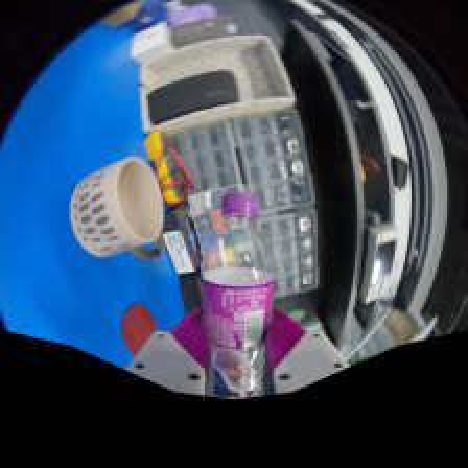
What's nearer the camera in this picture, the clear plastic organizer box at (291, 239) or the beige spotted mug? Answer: the beige spotted mug
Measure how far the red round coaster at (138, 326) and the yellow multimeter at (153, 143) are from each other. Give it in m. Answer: 0.352m
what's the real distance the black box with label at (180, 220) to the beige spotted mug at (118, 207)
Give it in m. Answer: 0.249m
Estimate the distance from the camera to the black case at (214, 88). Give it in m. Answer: 0.302m
